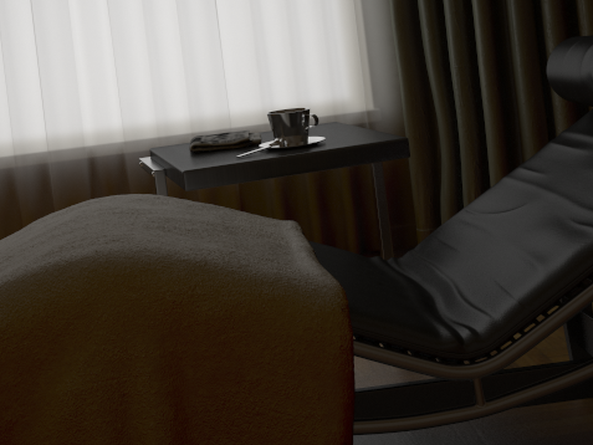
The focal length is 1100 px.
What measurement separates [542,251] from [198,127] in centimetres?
175

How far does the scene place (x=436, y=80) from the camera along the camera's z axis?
325 centimetres

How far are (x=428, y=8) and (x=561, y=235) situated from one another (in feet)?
5.15

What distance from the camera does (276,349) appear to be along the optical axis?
5.23 feet

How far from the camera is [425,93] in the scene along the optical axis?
3.35 meters

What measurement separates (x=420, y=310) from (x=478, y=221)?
1.14ft

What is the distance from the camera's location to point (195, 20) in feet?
10.9

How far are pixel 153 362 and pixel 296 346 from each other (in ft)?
0.66

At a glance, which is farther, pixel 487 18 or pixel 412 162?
pixel 412 162

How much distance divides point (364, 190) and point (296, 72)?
0.44 meters

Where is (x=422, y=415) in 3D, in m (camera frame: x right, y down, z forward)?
(0.18, 0.27, 1.67)

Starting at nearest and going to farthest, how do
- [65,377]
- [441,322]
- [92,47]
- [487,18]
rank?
[65,377], [441,322], [487,18], [92,47]

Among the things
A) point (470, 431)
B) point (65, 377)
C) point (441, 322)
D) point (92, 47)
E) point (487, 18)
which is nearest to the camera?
point (65, 377)

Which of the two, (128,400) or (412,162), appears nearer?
(128,400)

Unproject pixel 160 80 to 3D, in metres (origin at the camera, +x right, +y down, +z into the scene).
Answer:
(-0.41, -0.43, 3.32)

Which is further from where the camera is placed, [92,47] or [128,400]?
[92,47]

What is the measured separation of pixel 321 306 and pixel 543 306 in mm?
327

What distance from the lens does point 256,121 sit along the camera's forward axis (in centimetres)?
342

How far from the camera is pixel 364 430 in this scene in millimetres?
1659

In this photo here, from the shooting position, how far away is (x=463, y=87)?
3.17 metres

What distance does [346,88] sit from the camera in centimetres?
342

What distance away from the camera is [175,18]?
3322 mm

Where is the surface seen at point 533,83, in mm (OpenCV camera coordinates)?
(646, -380, 3042)
